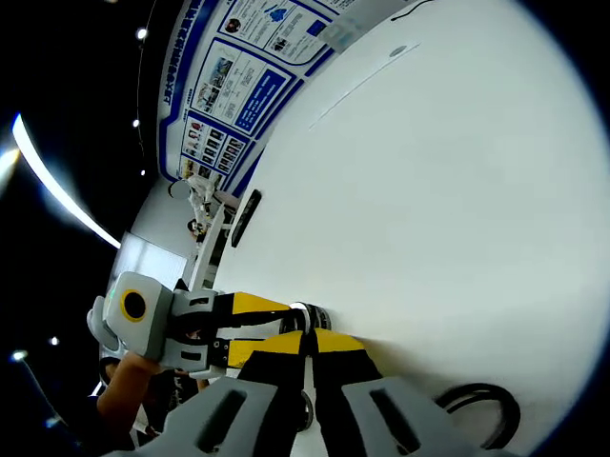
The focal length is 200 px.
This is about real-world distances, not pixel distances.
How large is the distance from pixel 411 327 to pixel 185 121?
3190 millimetres

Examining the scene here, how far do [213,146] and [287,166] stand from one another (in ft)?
9.279

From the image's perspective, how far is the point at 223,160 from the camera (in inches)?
110.99

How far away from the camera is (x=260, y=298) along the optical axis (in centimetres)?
14.7

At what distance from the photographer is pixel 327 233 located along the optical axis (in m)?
0.183

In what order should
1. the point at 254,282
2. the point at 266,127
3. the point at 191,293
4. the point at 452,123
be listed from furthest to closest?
the point at 266,127, the point at 254,282, the point at 191,293, the point at 452,123

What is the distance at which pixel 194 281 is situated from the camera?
1567 millimetres

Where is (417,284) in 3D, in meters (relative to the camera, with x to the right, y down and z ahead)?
(0.057, 0.025, 0.093)

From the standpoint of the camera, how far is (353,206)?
16.7 cm

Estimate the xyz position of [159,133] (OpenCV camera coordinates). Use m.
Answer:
(-2.445, -1.675, 2.306)

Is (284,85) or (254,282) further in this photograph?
(284,85)

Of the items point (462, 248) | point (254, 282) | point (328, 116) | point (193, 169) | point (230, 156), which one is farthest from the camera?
point (193, 169)

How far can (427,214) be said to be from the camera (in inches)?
4.07

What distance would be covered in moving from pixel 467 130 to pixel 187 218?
4.361 meters

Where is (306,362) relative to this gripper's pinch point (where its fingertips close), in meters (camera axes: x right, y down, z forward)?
(-0.006, 0.034, 0.006)

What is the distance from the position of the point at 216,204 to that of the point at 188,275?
1.989 meters

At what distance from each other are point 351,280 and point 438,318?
6.9 cm

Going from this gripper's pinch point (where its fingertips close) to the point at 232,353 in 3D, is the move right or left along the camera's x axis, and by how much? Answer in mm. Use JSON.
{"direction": "left", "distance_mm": 59}

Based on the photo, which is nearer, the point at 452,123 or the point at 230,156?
the point at 452,123

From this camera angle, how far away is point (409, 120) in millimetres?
143

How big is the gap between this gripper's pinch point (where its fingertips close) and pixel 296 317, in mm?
16

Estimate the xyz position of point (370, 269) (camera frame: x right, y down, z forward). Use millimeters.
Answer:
(40, 22, 125)

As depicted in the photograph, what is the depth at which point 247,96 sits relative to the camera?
71.73 inches

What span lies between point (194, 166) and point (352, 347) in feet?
12.342

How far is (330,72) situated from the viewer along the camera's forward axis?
0.543 meters

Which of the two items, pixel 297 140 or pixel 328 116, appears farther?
pixel 297 140

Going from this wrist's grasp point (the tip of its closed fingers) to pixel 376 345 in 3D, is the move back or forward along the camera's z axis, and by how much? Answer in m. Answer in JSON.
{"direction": "back", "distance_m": 0.029}
